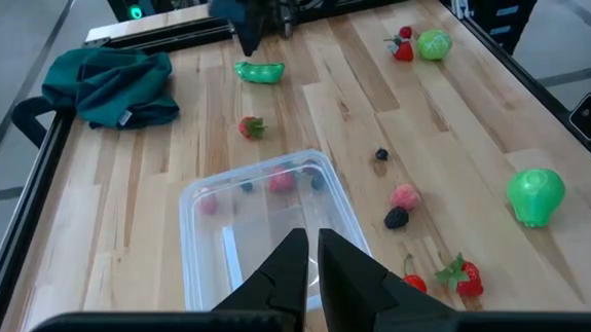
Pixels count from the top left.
The small dark berry located at x=395, y=221 sits 11.3 in from the gripper's fingertips.
The lateral correction needed for the container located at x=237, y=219 is to the left.
The side offset from the fingertips to the red strawberry located at x=251, y=127 works out to 2.6 in to the left.
Projected onto the approach axis, the distance from the fingertips to the container comes to 11.3 in.
Only counting the approach direction, the red strawberry located at x=251, y=127 is forward of the fingertip plane by 15.7 in.
